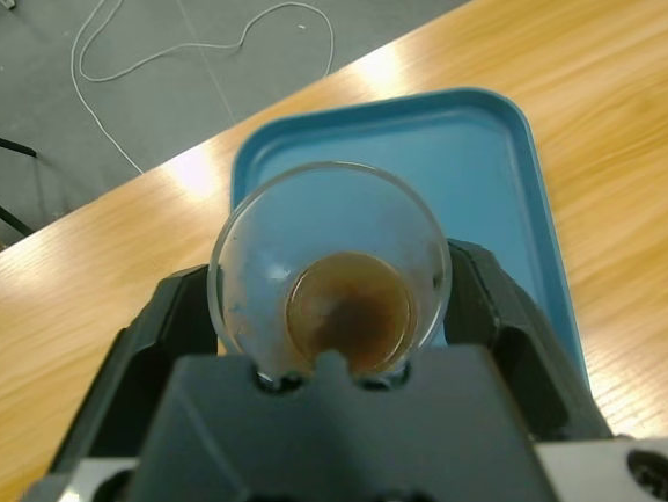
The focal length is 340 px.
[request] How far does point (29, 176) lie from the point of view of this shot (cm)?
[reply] ~136.2 cm.
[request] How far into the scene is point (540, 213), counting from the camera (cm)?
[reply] ~17.9 cm.
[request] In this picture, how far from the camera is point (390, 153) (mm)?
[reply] ~214 mm.
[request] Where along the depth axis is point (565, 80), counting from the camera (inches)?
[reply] ~8.4 in.
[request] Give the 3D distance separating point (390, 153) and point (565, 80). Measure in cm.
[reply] ~11.2 cm.
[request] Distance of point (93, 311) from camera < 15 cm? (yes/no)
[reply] No.
